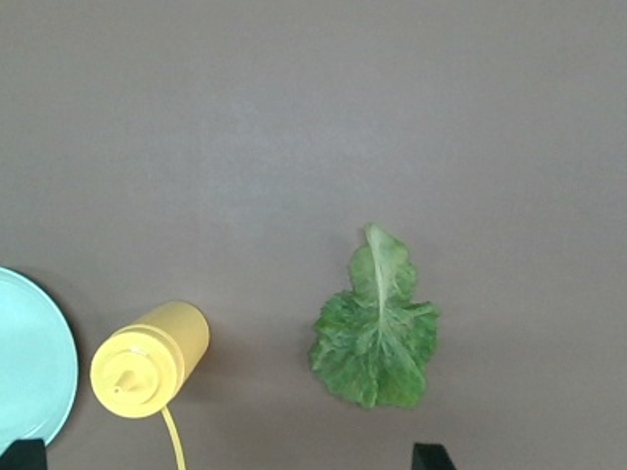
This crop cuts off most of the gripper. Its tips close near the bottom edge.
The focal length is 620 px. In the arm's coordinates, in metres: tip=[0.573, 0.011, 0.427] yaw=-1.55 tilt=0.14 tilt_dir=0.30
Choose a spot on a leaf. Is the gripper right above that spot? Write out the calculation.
Leaf: at (374, 347)
Spot straight below the gripper: (279, 304)
Error right in the image ~ 0.089 m
Error up in the image ~ -0.040 m
Image right, in the arm's axes = (cos(yaw), sin(yaw)) = (cos(-1.55), sin(-1.55)) = (0.021, -1.000)
Image up, in the arm's axes = (-sin(yaw), cos(yaw)) = (1.000, 0.021)
Move = error right * image right + error up * image up = 0.089 * (0.021, -1.000) + (-0.040) * (1.000, 0.021) = (-0.038, -0.090) m
New position = tip + move = (0.573, 0.011) + (-0.038, -0.090) = (0.535, -0.079) m
Distance to move = sqrt((-0.038)**2 + (-0.090)**2) = 0.098 m
Lined up (within 0.02 m)? 0.098 >= 0.02, so no
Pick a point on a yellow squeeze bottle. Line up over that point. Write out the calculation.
Yellow squeeze bottle: at (141, 366)
Spot straight below the gripper: (279, 304)
Error right in the image ~ -0.090 m
Error up in the image ~ -0.025 m
Image right, in the arm's axes = (cos(yaw), sin(yaw)) = (cos(-1.55), sin(-1.55)) = (0.021, -1.000)
Image up, in the arm's axes = (-sin(yaw), cos(yaw)) = (1.000, 0.021)
Move = error right * image right + error up * image up = -0.090 * (0.021, -1.000) + (-0.025) * (1.000, 0.021) = (-0.027, 0.089) m
New position = tip + move = (0.573, 0.011) + (-0.027, 0.089) = (0.546, 0.100) m
Distance to move = sqrt((-0.027)**2 + 0.089**2) = 0.093 m
Lined up already (within 0.02 m)? 0.093 >= 0.02, so no
